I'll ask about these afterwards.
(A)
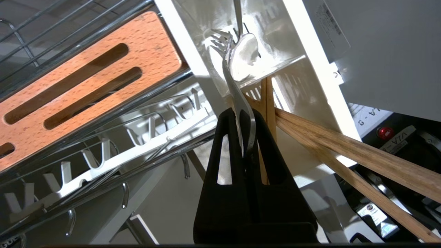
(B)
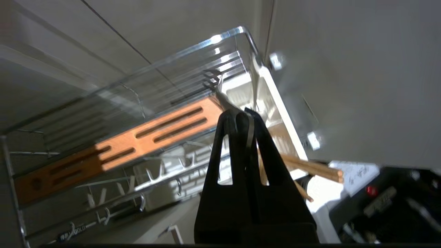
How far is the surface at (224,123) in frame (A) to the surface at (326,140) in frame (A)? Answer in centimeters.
Around 6.4 cm, point to point.
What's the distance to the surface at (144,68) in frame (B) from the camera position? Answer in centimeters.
51.3 cm, roughly.
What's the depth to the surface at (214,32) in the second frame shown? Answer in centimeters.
Depth: 51.0 cm.
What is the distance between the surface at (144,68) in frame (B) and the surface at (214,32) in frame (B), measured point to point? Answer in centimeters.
About 18.3 cm apart.
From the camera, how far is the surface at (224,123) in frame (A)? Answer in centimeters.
The camera is 11.7 cm from the surface at (224,123) in frame (A).
